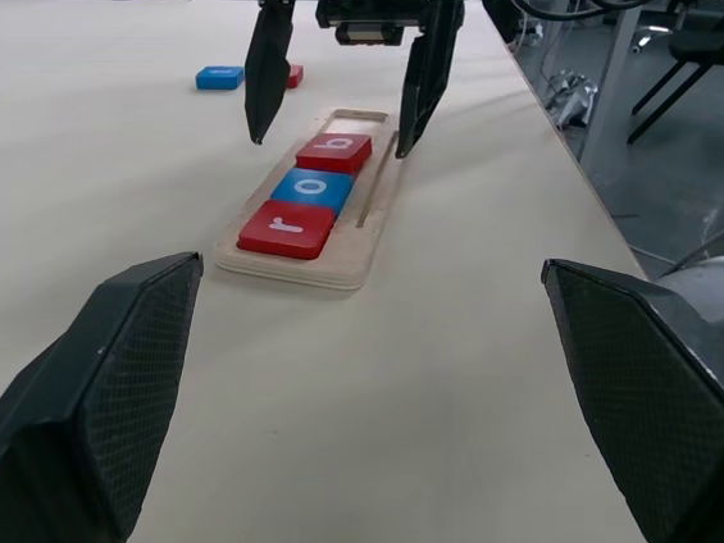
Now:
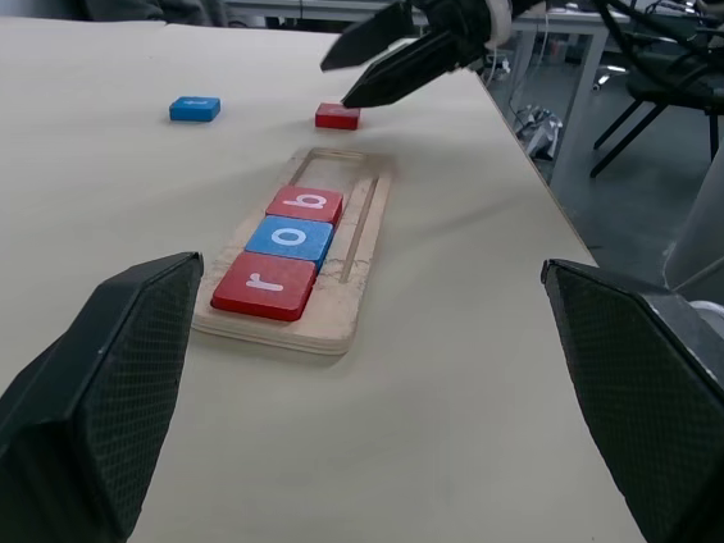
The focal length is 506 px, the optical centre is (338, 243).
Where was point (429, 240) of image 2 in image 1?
[445, 190]
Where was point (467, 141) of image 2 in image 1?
[487, 99]
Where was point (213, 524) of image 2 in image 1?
[238, 422]
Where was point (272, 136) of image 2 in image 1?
[295, 99]
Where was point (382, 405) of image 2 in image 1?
[393, 332]
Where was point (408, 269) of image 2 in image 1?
[423, 216]
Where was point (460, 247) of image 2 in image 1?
[475, 196]
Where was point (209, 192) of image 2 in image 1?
[234, 152]
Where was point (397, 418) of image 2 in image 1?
[407, 342]
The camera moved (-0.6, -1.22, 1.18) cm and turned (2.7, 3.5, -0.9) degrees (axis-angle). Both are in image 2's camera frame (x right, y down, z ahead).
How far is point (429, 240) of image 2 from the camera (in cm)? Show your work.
Same point in image 1: (445, 190)
Lens distortion: small
With the camera's turn undone = (445, 190) rotated by (-2.7, -3.5, 0.9) degrees = (413, 216)
Shift in y = 216 - 240 = -24 px
Pixels from centre = 216 - 243 = -27 px
Depth = (focal length * move down - pixels from centre * move ahead) / shift = (506 * (-1.22) - (-27) * 1.18) / (-24) = (-617.32 - (-31.86)) / (-24) = -585.46 / (-24) = 24.4 cm
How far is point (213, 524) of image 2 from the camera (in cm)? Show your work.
Same point in image 1: (238, 422)
Lens distortion: small
With the camera's turn undone = (238, 422) rotated by (-2.7, -3.5, 0.9) degrees = (200, 450)
Shift in y = 450 - 524 = -74 px
Pixels from centre = 450 - 243 = 207 px
Depth = (focal length * move down - pixels from centre * move ahead) / shift = (506 * (-1.22) - 207 * 1.18) / (-74) = (-617.32 - 244.26) / (-74) = -861.58 / (-74) = 11.6 cm
